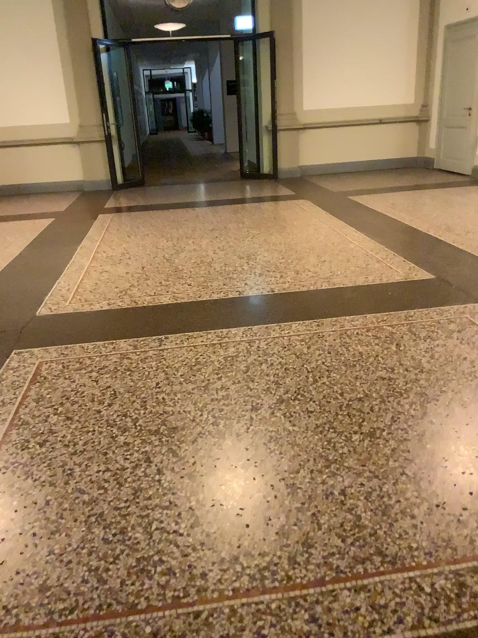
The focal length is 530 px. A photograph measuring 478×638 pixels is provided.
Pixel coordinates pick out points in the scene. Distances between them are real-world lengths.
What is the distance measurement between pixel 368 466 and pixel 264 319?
1.43 m

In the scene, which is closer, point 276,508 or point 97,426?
point 276,508

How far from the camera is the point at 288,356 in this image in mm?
2670

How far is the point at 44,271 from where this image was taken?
14.1ft

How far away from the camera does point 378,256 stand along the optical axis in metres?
4.25

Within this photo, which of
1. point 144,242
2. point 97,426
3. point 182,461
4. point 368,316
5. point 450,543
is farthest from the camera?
point 144,242

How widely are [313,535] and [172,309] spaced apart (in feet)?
6.66

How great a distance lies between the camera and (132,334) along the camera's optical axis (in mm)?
3045

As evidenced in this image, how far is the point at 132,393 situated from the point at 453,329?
1.72 meters

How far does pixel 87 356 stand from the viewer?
2.79m

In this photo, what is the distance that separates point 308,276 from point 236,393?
1706 millimetres

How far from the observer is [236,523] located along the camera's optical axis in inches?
63.7

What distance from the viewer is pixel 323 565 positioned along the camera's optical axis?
146 cm

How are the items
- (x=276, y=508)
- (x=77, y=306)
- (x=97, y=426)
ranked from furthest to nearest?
(x=77, y=306)
(x=97, y=426)
(x=276, y=508)

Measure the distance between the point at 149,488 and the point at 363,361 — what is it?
1.26m

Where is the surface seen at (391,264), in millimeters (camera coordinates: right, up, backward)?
(1171, 366, -4047)

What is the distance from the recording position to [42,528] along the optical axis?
1.65 m

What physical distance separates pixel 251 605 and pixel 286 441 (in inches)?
28.0

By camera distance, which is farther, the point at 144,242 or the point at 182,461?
the point at 144,242

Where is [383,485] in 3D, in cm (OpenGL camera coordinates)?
(48, -57, -174)

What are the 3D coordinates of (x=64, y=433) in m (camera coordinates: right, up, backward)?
(-0.70, -0.49, -2.12)

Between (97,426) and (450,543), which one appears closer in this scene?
(450,543)

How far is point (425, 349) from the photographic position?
2.64 metres
